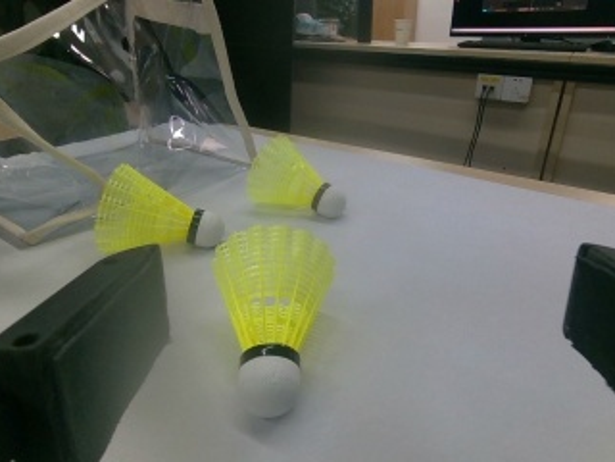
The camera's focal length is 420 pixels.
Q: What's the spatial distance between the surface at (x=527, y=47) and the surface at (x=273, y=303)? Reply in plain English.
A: The segment joining the surface at (x=527, y=47) and the surface at (x=273, y=303) has a length of 165 cm.
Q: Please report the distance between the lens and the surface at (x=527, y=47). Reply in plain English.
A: Relative to the camera, the surface at (x=527, y=47) sits at a depth of 145 cm.
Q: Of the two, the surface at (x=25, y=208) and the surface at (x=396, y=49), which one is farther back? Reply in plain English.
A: From the camera's viewpoint, the farther of the surface at (x=25, y=208) and the surface at (x=396, y=49) is the surface at (x=396, y=49).
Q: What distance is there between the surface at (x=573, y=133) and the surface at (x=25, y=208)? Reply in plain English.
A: The distance of the surface at (x=573, y=133) from the surface at (x=25, y=208) is about 156 cm.
